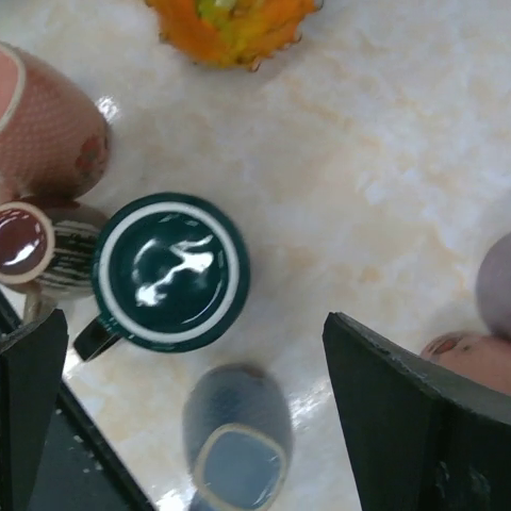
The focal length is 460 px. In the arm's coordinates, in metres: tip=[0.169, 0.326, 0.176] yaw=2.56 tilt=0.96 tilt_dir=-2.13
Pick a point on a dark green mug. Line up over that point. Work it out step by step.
Dark green mug: at (171, 276)
Where the gripper would land: (203, 315)
Offset right in the picture ≈ -0.016 m
Offset up in the picture ≈ 0.019 m
Picture right, in the arm's axes = (cos(yaw), sin(yaw)) = (cos(2.56), sin(2.56)) = (-0.836, 0.549)
Picture up, in the arm's axes = (-sin(yaw), cos(yaw)) = (-0.549, -0.836)
Move = offset right × picture right + offset up × picture up = -0.016 × (-0.836, 0.549) + 0.019 × (-0.549, -0.836) = (0.003, -0.025) m
New position = tip + move = (0.169, 0.326) + (0.003, -0.025) = (0.172, 0.301) m
Distance to move = √(0.003² + (-0.025)²) = 0.025 m
Lined up already (within 0.02 m)? 0.025 ≥ 0.02, so no
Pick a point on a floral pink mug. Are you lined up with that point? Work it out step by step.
Floral pink mug: at (20, 125)
Where the gripper would land: (203, 315)
Offset right in the picture ≈ -0.089 m
Offset up in the picture ≈ 0.092 m
Picture right, in the arm's axes = (cos(yaw), sin(yaw)) = (cos(2.56), sin(2.56)) = (-0.836, 0.549)
Picture up, in the arm's axes = (-sin(yaw), cos(yaw)) = (-0.549, -0.836)
Move = offset right × picture right + offset up × picture up = -0.089 × (-0.836, 0.549) + 0.092 × (-0.549, -0.836) = (0.024, -0.126) m
New position = tip + move = (0.169, 0.326) + (0.024, -0.126) = (0.193, 0.200) m
Distance to move = √(0.024² + (-0.126)²) = 0.128 m
Lined up (within 0.02 m)? 0.128 ≥ 0.02, so no
